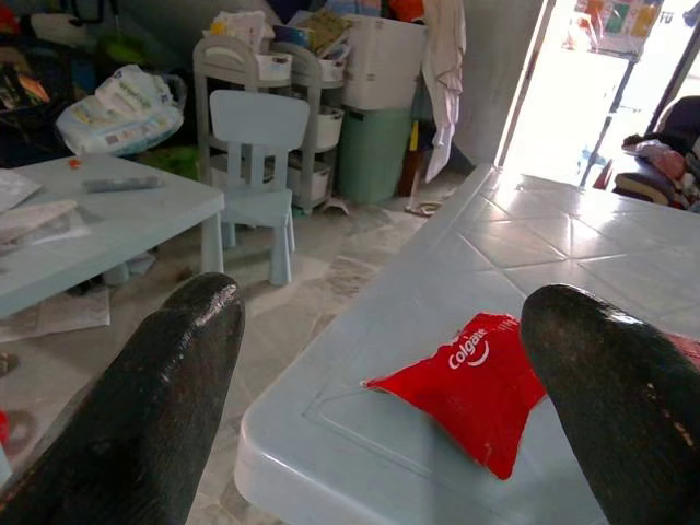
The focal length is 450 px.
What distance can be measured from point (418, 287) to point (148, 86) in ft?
4.940

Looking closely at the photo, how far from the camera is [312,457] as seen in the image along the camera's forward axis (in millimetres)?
226

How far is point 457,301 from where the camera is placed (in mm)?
387

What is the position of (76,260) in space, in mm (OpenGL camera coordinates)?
(-537, 7, -853)

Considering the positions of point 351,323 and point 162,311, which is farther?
point 351,323

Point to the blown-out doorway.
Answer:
(569, 98)

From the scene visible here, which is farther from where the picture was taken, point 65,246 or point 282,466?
point 65,246

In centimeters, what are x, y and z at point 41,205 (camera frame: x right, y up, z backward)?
(-71.0, 13.4, -100.1)

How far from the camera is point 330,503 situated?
21.2cm

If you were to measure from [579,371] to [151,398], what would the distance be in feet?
0.236

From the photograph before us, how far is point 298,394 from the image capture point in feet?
0.857

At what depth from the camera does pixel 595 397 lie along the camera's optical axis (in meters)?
0.076

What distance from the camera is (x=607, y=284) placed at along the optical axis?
0.464 m

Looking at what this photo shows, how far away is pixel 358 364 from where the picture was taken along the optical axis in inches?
11.54

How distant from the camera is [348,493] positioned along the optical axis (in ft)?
0.697

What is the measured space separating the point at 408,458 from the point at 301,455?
0.056 meters

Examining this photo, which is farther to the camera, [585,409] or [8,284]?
[8,284]

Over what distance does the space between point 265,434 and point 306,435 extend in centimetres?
2.2
